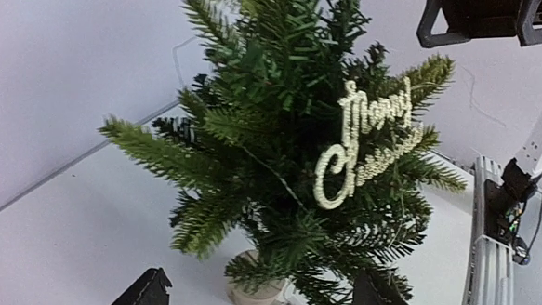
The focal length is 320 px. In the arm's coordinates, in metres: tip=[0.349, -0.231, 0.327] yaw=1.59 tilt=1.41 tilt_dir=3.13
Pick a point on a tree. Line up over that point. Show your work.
Tree: pixel (264, 114)
Where the gripper would land: below the picture
Offset right in the picture ≈ 0.000 m
Offset up in the picture ≈ 0.093 m
Picture right, in the arm's axes = (cos(yaw), sin(yaw)) = (cos(1.59), sin(1.59)) = (-0.019, 1.000)
Picture up, in the arm's axes = (-sin(yaw), cos(yaw)) = (-1.000, -0.019)
Move = offset right · picture right + offset up · picture up = 0.000 · (-0.019, 1.000) + 0.093 · (-1.000, -0.019) = (-0.093, -0.002) m
Goal = tip + move = (0.349, -0.231) + (-0.093, -0.002) = (0.256, -0.233) m
Distance to move = √((-0.093)² + (-0.002)²) = 0.093 m
Already lined up (within 0.02 m)? 0.093 ≥ 0.02, so no
